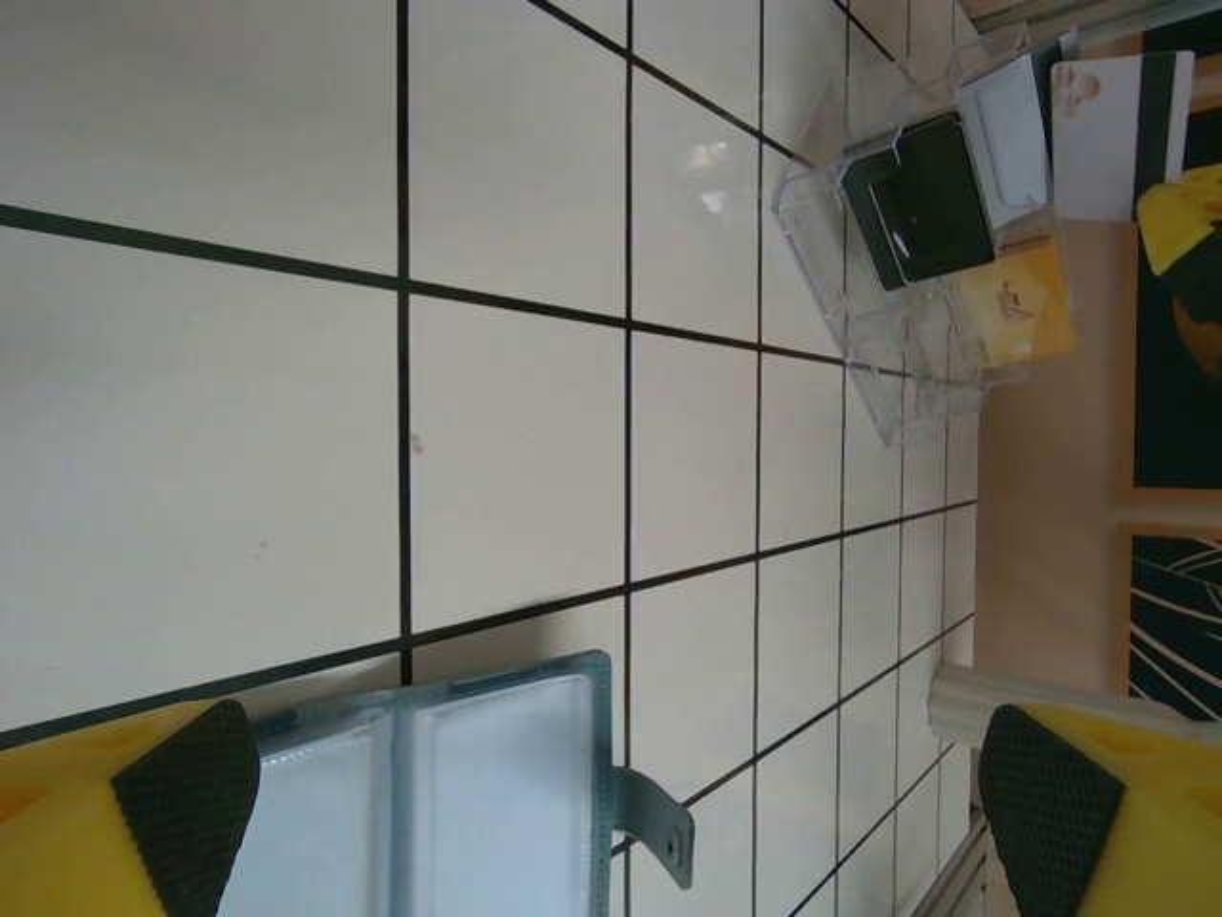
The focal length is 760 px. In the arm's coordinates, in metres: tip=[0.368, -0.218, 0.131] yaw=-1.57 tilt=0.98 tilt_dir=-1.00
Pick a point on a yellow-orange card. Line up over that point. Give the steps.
Yellow-orange card: at (1012, 308)
Where the gripper would land: (197, 615)
Gap right in the picture: about 0.407 m
Gap up in the picture: about 0.125 m
Picture right, in the arm's axes = (cos(yaw), sin(yaw)) = (cos(-1.57), sin(-1.57)) = (0.001, -1.000)
Picture up, in the arm's axes = (-sin(yaw), cos(yaw)) = (1.000, 0.001)
Move = gap right * picture right + gap up * picture up = 0.407 * (0.001, -1.000) + 0.125 * (1.000, 0.001) = (0.125, -0.407) m
Target = tip + move = (0.368, -0.218) + (0.125, -0.407) = (0.493, -0.625) m
Distance to move = sqrt(0.125^2 + (-0.407)^2) = 0.426 m
Lined up to begin with (within 0.02 m)? 0.426 >= 0.02, so no
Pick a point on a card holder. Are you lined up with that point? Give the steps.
Card holder: at (428, 803)
Where the gripper would land: (197, 615)
Gap right in the picture: about 0.052 m
Gap up in the picture: about -0.056 m
Picture right, in the arm's axes = (cos(yaw), sin(yaw)) = (cos(-1.57), sin(-1.57)) = (0.001, -1.000)
Picture up, in the arm's axes = (-sin(yaw), cos(yaw)) = (1.000, 0.001)
Move = gap right * picture right + gap up * picture up = 0.052 * (0.001, -1.000) + (-0.056) * (1.000, 0.001) = (-0.056, -0.052) m
Target = tip + move = (0.368, -0.218) + (-0.056, -0.052) = (0.312, -0.270) m
Distance to move = sqrt((-0.056)^2 + (-0.052)^2) = 0.076 m
Lined up (within 0.02 m)? 0.076 >= 0.02, so no
